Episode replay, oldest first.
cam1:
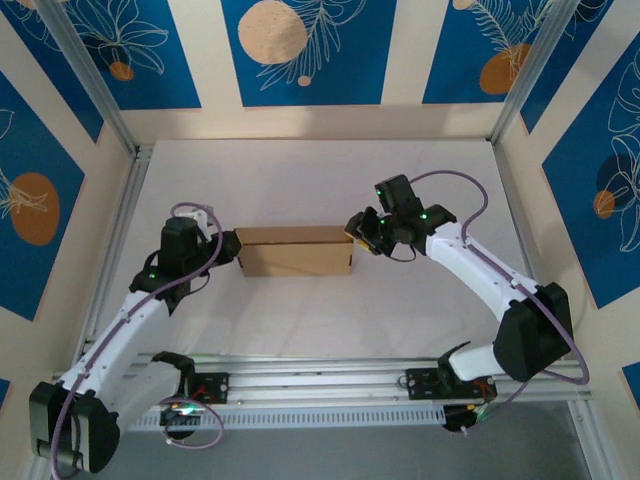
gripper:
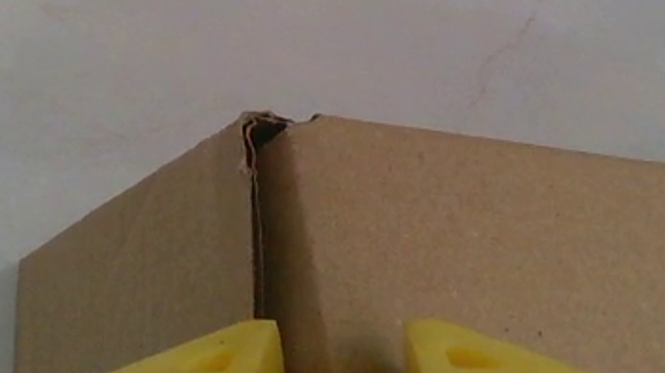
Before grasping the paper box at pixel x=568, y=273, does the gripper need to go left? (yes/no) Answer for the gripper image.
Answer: No.
